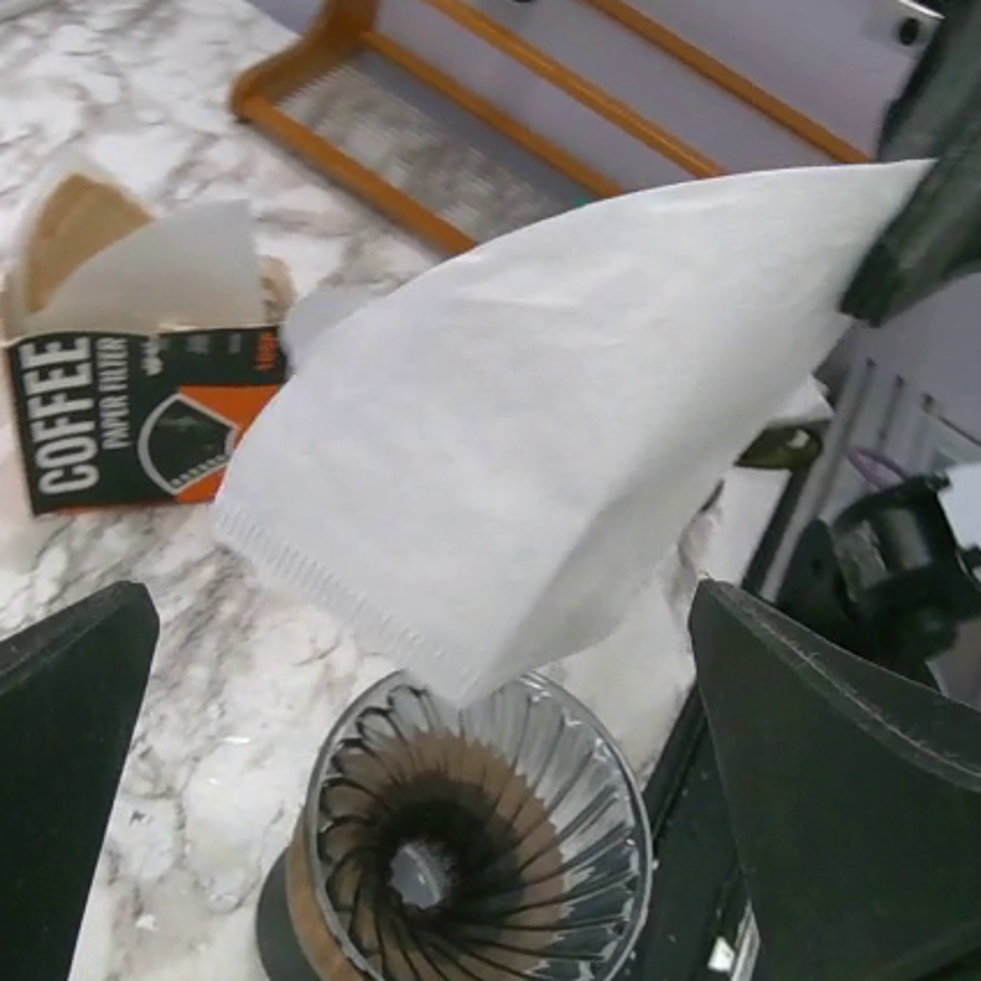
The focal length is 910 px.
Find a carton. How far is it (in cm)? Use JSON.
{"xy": [135, 320], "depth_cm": 43.8}
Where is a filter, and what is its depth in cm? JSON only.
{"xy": [459, 882], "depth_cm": 33.0}
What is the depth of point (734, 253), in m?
0.133
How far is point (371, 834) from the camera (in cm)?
29.9
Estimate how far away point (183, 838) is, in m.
0.428
